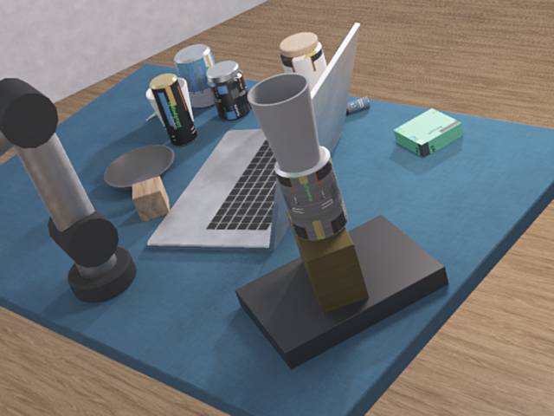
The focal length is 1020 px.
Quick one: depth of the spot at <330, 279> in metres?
about 1.35m
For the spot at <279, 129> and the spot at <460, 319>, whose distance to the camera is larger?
the spot at <460, 319>
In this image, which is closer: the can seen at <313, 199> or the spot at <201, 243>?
the can seen at <313, 199>
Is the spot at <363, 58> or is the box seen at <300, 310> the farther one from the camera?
the spot at <363, 58>
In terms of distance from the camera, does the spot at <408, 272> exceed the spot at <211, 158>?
nope
